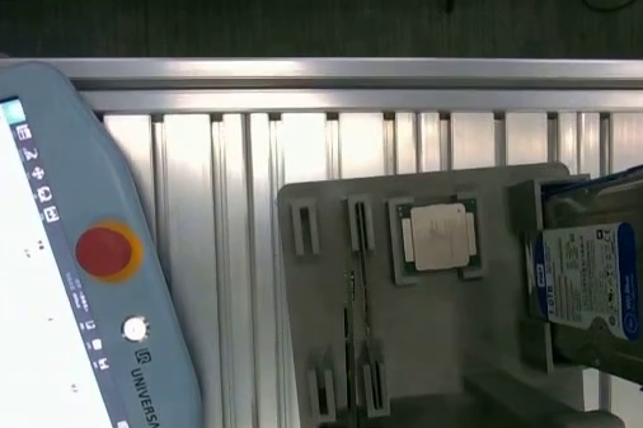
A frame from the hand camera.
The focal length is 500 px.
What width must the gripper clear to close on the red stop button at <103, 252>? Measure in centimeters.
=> 3.1 centimeters
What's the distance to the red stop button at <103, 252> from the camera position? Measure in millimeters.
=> 289 millimeters
